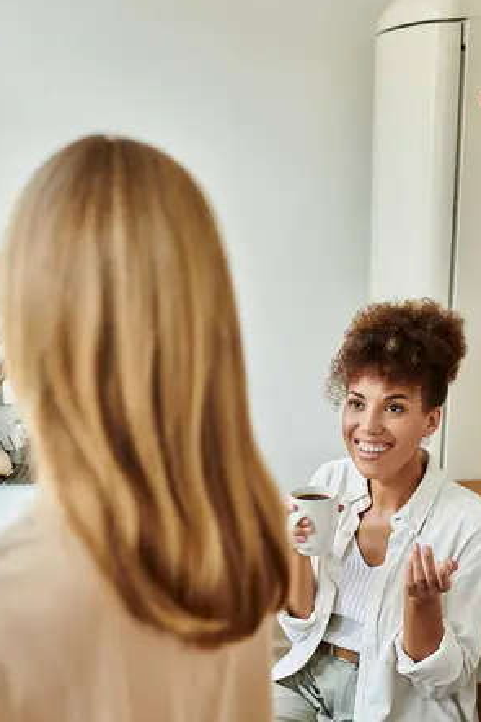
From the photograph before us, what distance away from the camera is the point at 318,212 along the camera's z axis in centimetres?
225

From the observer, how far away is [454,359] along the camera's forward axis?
1.56m

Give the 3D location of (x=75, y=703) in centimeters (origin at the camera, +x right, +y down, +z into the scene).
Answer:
(-11, 23, 60)

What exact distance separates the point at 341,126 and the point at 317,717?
135 cm

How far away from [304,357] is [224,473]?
167cm

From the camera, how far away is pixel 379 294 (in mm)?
2084

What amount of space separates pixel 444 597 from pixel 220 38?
1.37 metres

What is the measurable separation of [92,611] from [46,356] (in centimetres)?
17

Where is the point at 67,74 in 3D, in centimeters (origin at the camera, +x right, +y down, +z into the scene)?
(-40, -66, 214)

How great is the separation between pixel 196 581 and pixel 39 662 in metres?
0.12

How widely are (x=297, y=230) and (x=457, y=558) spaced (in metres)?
1.04

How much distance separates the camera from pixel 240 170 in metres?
2.22

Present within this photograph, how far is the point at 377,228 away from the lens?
6.82ft

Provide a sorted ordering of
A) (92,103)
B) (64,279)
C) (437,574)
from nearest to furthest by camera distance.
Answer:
1. (64,279)
2. (437,574)
3. (92,103)

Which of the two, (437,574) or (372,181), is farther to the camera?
(372,181)

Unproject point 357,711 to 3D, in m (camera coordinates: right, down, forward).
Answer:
(0.19, 0.55, 1.44)

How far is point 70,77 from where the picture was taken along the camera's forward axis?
2137mm

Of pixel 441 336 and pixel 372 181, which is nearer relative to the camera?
pixel 441 336

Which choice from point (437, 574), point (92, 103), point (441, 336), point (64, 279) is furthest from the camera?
point (92, 103)

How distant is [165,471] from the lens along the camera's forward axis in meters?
0.62

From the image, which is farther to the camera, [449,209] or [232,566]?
[449,209]

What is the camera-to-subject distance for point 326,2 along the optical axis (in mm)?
2151

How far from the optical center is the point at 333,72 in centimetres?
219
